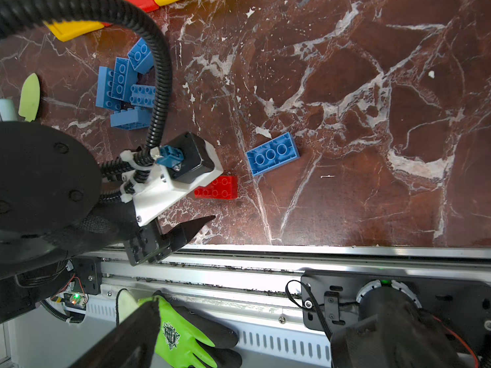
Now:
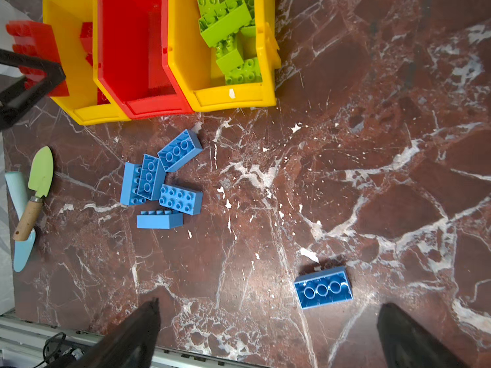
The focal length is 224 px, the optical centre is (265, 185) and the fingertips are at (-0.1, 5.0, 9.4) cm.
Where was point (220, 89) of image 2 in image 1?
out of view
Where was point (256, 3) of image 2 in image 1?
out of view
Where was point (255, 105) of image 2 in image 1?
out of view
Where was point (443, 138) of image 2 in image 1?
out of view
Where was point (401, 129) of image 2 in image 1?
out of view
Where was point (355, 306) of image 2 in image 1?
[303, 173]
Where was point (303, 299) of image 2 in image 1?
[254, 166]
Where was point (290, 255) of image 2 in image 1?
[246, 136]
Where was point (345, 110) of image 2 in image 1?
out of view
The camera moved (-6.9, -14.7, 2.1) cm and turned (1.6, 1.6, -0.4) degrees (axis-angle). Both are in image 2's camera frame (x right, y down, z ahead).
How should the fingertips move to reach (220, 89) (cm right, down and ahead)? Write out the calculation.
Match in image 1: out of view, so can't triangulate
Depth ≈ 28.4 cm
Right of the camera ≈ -5.7 cm
Down from the camera ≈ -11.3 cm
From the fingertips = (right, down, depth) − fingertips = (-5.7, -11.3, 28.4) − (-0.1, 5.0, 9.4) = (-5.6, -16.3, 19.0) cm
Between the fingers? no
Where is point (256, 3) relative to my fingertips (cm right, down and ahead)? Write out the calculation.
Match in image 1: out of view, so can't triangulate
Depth ≈ 23.1 cm
Right of the camera ≈ -0.9 cm
Down from the camera ≈ -17.6 cm
From the fingertips = (right, down, depth) − fingertips = (-0.9, -17.6, 23.1) − (-0.1, 5.0, 9.4) = (-0.8, -22.6, 13.7) cm
Between the fingers? no
